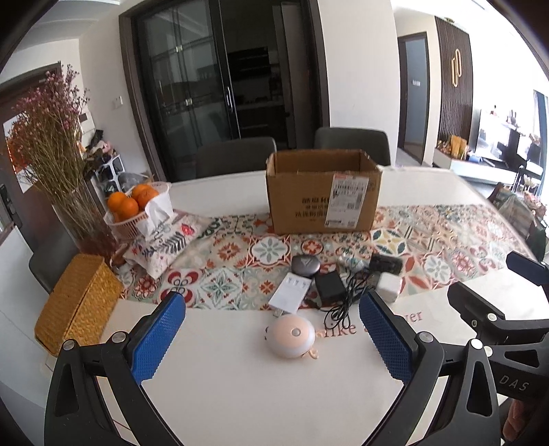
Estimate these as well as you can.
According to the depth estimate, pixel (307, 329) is 282 millimetres from the camera.
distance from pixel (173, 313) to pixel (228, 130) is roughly 1754 millimetres
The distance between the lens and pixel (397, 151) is 3002 millimetres.
